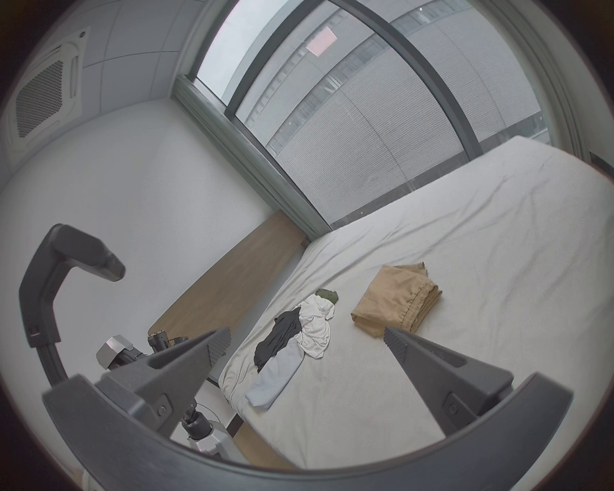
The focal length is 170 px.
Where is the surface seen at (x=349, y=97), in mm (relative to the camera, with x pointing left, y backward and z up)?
(-318, -940, 1089)

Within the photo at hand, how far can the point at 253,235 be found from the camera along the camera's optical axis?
1353mm

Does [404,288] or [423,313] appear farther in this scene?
[404,288]

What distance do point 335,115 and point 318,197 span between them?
746mm

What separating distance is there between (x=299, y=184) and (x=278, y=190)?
23.1cm

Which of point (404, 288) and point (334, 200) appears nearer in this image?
point (404, 288)

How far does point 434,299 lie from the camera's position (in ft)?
1.204

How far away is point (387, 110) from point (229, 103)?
1444mm

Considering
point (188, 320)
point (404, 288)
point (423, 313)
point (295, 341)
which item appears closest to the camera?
point (423, 313)

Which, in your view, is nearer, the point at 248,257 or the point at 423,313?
the point at 423,313

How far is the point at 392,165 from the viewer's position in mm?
1110

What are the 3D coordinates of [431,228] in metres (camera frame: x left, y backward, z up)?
(-0.537, -0.602, 0.075)

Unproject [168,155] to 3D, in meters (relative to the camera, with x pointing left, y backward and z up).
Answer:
(1.212, -1.072, 0.790)

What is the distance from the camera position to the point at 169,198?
101.6 centimetres

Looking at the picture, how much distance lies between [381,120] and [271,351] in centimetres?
157.3

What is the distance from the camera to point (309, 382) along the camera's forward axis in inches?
17.67

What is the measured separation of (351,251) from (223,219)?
104.3 centimetres

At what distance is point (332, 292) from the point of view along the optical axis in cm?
74.2

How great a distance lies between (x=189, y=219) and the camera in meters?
1.089

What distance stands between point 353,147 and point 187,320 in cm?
168.7

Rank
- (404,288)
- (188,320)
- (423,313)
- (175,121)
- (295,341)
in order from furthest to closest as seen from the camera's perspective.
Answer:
(175,121) → (188,320) → (295,341) → (404,288) → (423,313)

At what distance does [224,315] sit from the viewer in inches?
38.36

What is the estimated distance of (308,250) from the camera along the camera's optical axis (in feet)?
5.068
